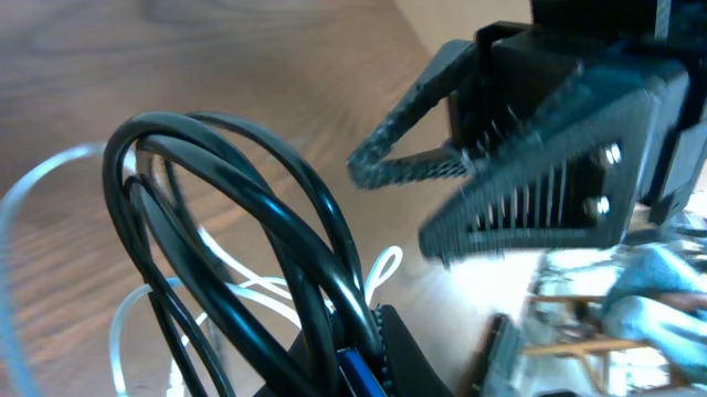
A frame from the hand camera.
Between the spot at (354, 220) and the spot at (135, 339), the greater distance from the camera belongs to the spot at (354, 220).
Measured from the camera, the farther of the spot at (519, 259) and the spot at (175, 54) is the spot at (519, 259).
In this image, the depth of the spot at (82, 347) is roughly 27.9 cm.
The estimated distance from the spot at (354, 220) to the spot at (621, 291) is 183.3 cm.
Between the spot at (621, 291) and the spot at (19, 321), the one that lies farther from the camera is the spot at (621, 291).
